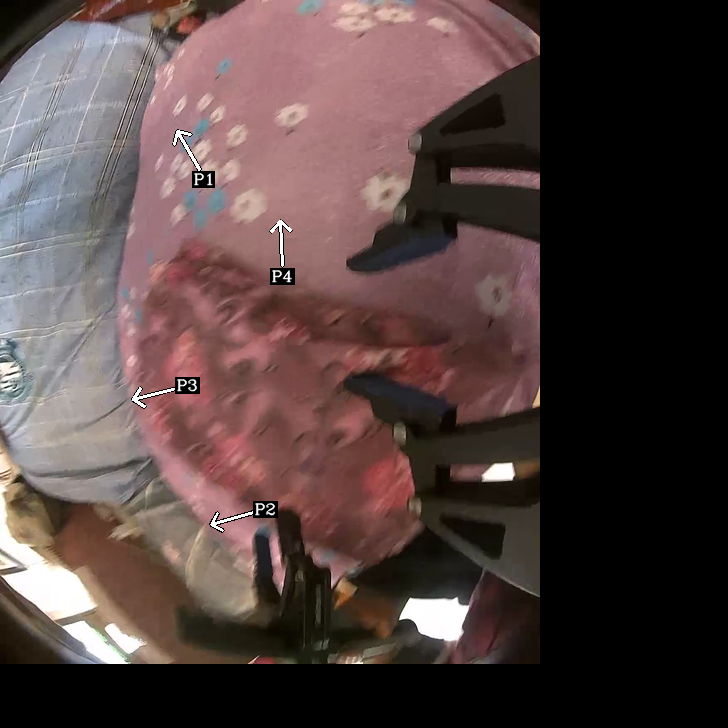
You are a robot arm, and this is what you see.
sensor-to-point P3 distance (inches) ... 17
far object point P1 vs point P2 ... point P2
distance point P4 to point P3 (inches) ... 19
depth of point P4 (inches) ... 6
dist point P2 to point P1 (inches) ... 24
